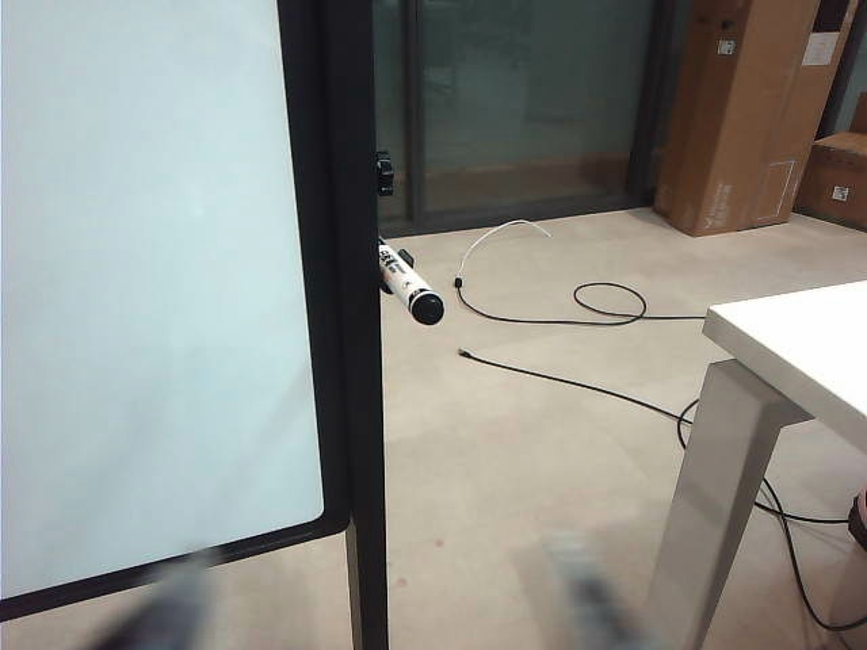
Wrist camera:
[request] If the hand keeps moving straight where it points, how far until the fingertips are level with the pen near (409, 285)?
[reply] 192 millimetres.
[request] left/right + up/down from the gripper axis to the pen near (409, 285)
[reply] Left by 10 millimetres, then down by 53 millimetres.
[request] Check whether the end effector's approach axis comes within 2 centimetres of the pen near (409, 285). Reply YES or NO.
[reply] NO.
